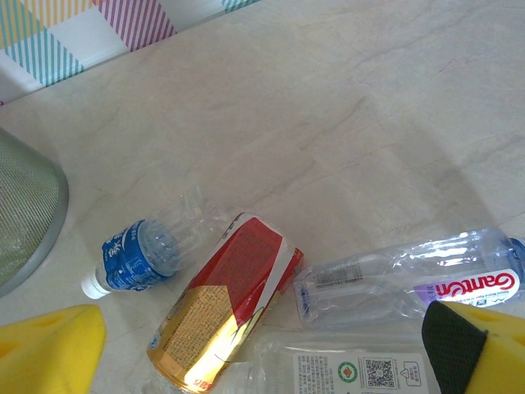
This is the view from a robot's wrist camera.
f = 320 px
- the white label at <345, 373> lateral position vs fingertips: right by 2.2 inches
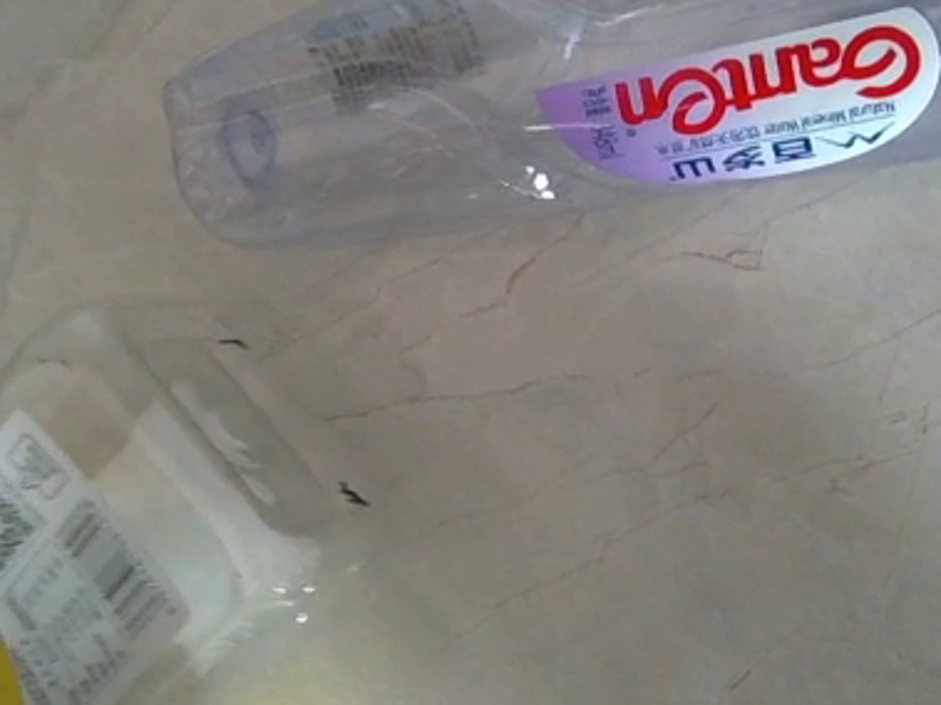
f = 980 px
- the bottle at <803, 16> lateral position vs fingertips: right by 1.9 inches
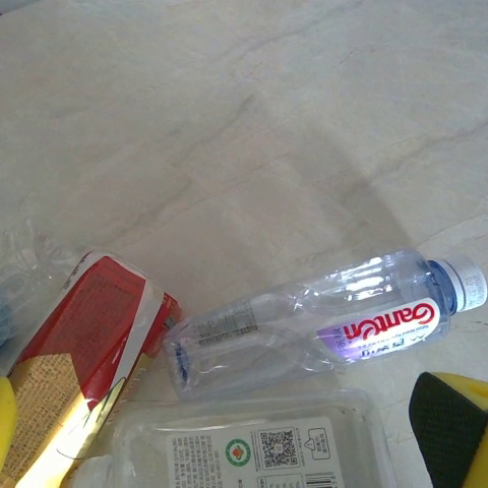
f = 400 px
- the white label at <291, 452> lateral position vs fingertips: right by 1.5 inches
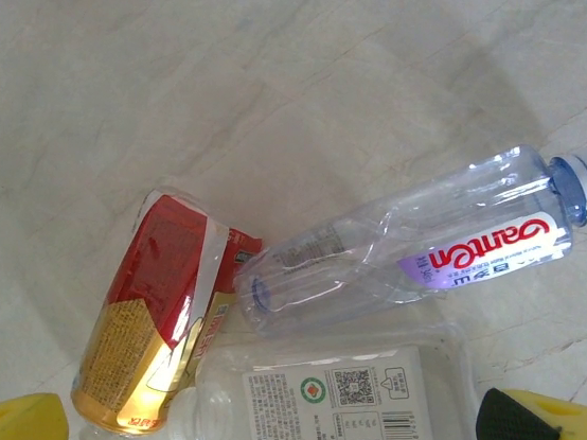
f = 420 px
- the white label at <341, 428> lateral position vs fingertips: right by 1.3 inches
